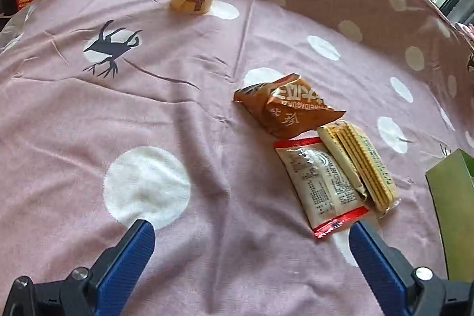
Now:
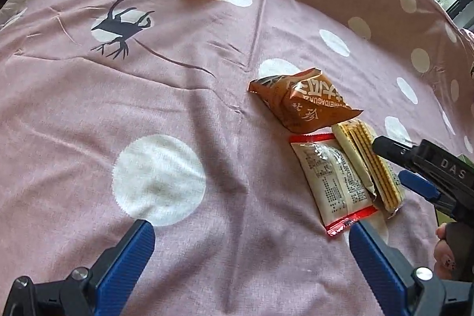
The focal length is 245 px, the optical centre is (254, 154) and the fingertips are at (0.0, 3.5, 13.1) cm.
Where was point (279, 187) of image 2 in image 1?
[263, 191]
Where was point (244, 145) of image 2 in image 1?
[229, 153]
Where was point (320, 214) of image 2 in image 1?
[306, 217]
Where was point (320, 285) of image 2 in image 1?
[308, 287]
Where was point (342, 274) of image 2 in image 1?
[332, 276]
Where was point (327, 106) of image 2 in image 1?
[307, 110]
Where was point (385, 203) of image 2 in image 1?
[376, 203]
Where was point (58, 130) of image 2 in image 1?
[55, 145]
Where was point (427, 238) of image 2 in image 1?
[426, 237]
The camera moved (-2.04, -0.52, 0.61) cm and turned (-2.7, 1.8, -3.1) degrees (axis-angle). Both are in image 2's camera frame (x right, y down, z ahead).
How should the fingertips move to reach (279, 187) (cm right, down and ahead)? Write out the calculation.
Match in image 1: (263, 191)
Lens distortion: small
Corrected for the turn = (263, 191) rotated by (2.7, -1.8, 3.1) degrees = (254, 179)
Disparity in x = 254 - 279 = -25 px
Pixels from centre = 254 - 254 = 0 px
Depth = (focal length × move right - pixels from centre × move ahead) / disparity = (245 × (-2.04) - 0 × 0.61) / (-25) = (-499.8 - 0) / (-25) = -499.8 / (-25) = 20.0 cm
Right of the camera = (x - centre x) × depth / focal length = (279 - 254) × 20.0 / 245 = 2.0 cm
Down from the camera = (y - centre y) × depth / focal length = (187 - 154) × 20.0 / 245 = 2.7 cm
Offset = (right, down, depth) - fingertips = (2.0, 2.7, 20.0) - (0.0, 3.5, 13.1) = (2.0, -0.8, 6.9) cm
Between the fingers? no
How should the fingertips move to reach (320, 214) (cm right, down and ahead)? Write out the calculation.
Match in image 1: (306, 217)
Lens distortion: small
Corrected for the turn = (306, 217) rotated by (2.7, -1.8, 3.1) degrees = (294, 207)
Disparity in x = 294 - 320 = -26 px
Pixels from centre = 294 - 254 = 40 px
Depth = (focal length × move right - pixels from centre × move ahead) / disparity = (245 × (-2.04) - 40 × 0.61) / (-26) = (-499.8 - 24.4) / (-26) = -524.2 / (-26) = 20.2 cm
Right of the camera ≈ 5.7 cm
Down from the camera ≈ 5.2 cm
Offset = (right, down, depth) - fingertips = (5.7, 5.2, 20.2) - (0.0, 3.5, 13.1) = (5.7, 1.7, 7.1) cm
Between the fingers? no
